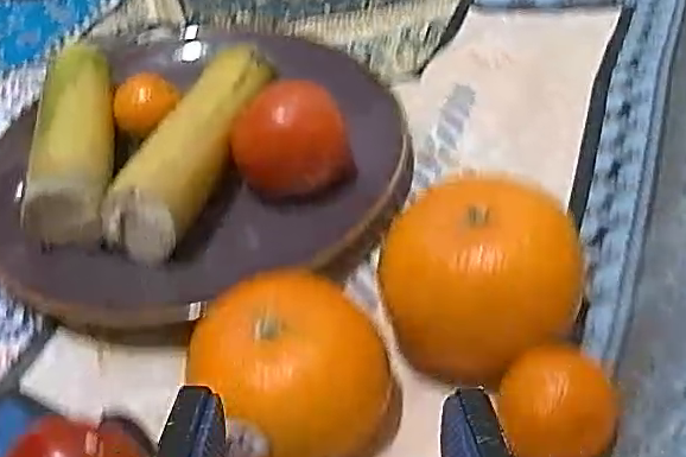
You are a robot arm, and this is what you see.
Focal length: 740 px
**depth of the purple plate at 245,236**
About 29 cm from the camera.

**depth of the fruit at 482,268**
About 21 cm from the camera.

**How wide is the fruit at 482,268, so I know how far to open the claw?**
I'd put it at 6 cm.

